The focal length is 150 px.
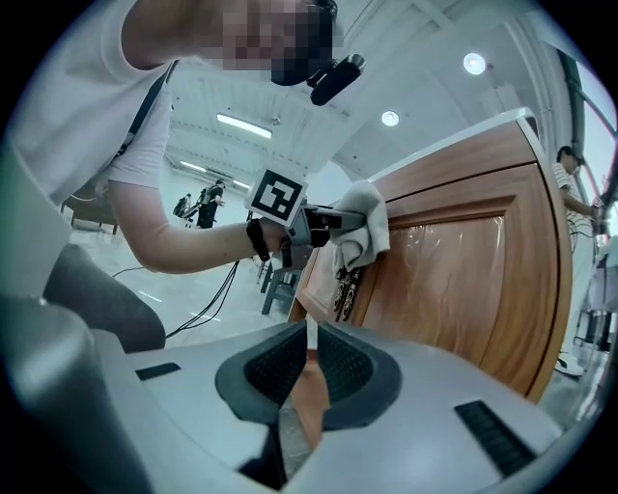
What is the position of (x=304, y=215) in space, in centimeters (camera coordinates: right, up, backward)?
(-1.0, 4.4, -20.3)

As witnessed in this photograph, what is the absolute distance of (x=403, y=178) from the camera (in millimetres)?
240

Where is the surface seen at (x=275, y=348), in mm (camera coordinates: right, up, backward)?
(-19, -56, -68)

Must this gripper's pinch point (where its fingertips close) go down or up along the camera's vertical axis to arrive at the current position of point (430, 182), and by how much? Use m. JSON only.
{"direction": "up", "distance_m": 0.154}

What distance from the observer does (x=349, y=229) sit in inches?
9.69

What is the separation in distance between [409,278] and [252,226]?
0.245m

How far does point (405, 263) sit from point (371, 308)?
0.308ft

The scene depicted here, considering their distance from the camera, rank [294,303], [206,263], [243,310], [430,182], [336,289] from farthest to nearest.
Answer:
[243,310] → [294,303] → [336,289] → [206,263] → [430,182]

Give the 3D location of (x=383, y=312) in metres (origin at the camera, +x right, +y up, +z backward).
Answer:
(0.113, -0.103, -0.202)

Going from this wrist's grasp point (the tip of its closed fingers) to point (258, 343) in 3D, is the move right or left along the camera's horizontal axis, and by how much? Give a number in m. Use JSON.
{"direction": "left", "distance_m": 0.022}

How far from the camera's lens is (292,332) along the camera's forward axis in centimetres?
8.7

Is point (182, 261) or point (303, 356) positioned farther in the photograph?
point (182, 261)

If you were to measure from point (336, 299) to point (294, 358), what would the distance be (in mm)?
242

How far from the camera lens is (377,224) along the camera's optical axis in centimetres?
22.8

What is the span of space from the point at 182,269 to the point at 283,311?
126.7cm

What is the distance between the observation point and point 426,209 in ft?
0.591

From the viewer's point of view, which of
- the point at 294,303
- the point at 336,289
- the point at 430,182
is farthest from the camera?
the point at 294,303

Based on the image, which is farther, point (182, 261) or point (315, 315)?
point (315, 315)

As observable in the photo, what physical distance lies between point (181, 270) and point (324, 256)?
1.246 feet

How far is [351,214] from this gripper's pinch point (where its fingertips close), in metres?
0.184

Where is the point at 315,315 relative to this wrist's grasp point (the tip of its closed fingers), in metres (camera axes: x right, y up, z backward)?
(0.017, -0.134, -0.261)

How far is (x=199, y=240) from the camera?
209mm

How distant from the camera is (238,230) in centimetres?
21.9

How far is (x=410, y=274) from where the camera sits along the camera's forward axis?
0.182 meters

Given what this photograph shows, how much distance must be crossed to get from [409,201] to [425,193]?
0.029 m

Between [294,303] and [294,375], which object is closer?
[294,375]

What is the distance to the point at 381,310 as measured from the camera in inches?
8.11
